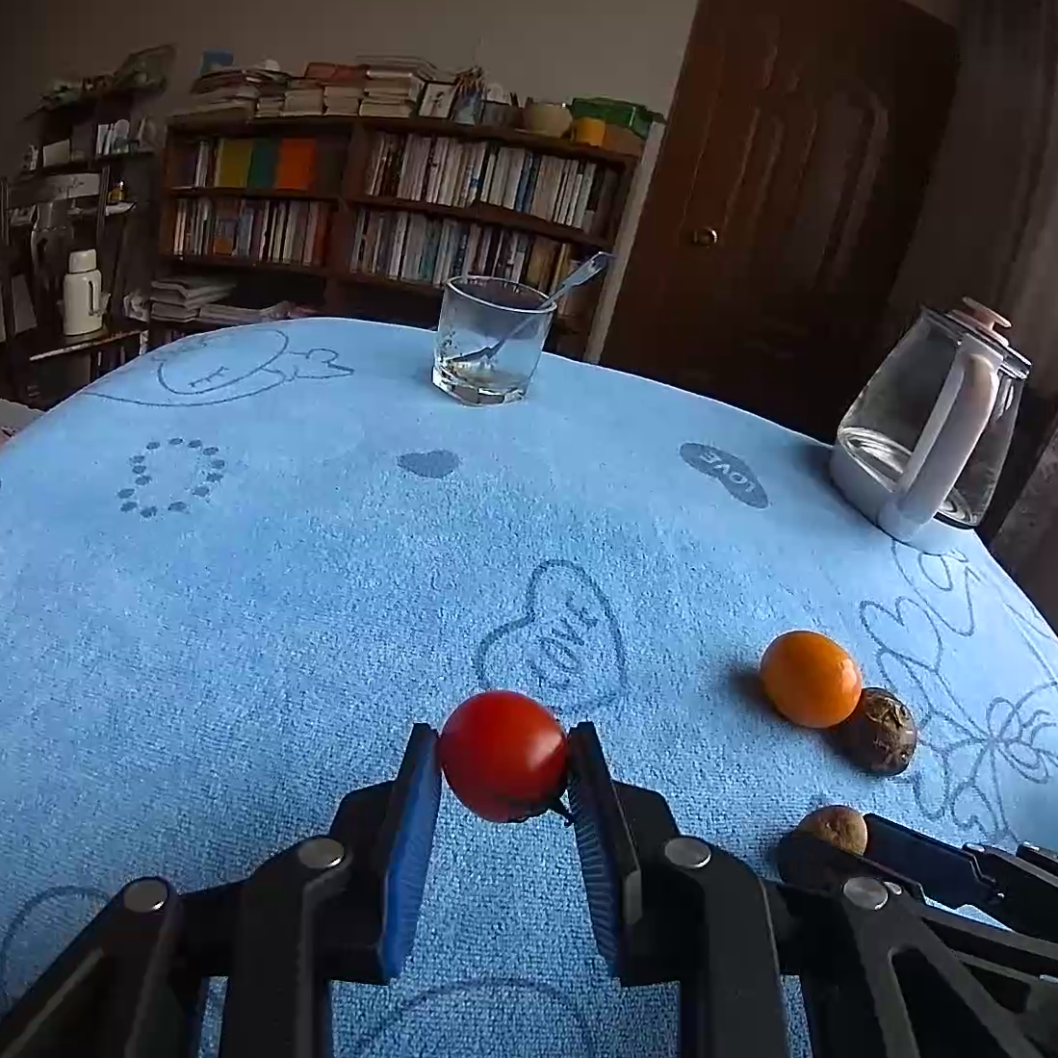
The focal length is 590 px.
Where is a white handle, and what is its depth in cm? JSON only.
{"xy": [971, 386], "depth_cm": 27.8}
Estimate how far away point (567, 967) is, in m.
0.129
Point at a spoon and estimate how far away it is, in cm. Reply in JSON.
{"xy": [469, 364], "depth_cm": 37.2}
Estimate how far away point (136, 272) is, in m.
1.633
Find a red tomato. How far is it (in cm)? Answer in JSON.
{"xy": [501, 742], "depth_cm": 11.0}
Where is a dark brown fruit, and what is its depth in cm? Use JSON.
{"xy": [875, 737], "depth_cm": 19.6}
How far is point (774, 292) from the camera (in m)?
1.498
